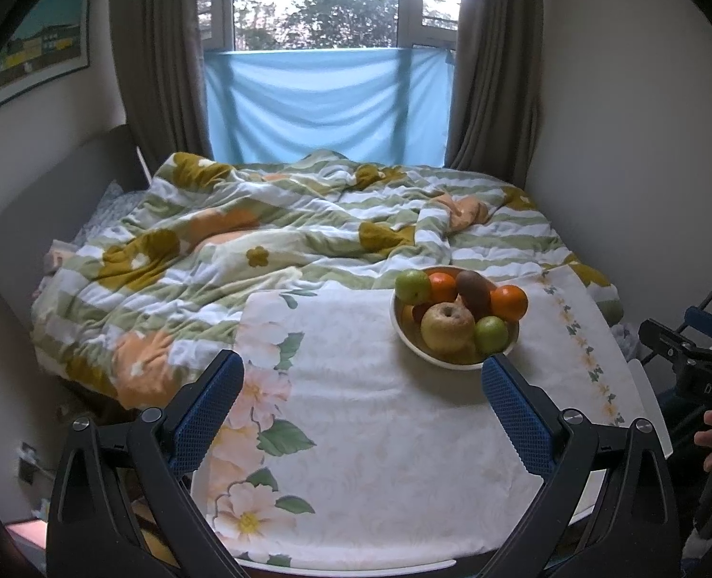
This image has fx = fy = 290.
Query: ok so the point at (330,39) and the floral cloth at (389,437), which one is further away from the camera in this shot
a: the floral cloth at (389,437)
b: the point at (330,39)
Result: b
Query: Estimate the real-world distance between the point at (440,140) and the floral cloth at (389,437).
a: 159 cm
b: 288 cm
Result: a
Query: Need to know the nearer one: the point at (322,45) or the point at (440,140).
a: the point at (440,140)
b: the point at (322,45)
Result: b
Query: Which is the more distant of the point at (250,159) and the point at (397,33)?
a: the point at (250,159)
b: the point at (397,33)
Result: a
Query: So how far away from us is the point at (425,76) in this picture?
a: 28 cm
b: 58 cm
c: 120 cm
Result: c
Query: How far are the point at (330,39) and the point at (397,33) from each other?
a: 34 cm
b: 48 cm
Result: a
Query: How far apart are the point at (322,45) and the point at (425,76) in real space, point to point?
a: 27 cm
b: 55 cm
Result: b
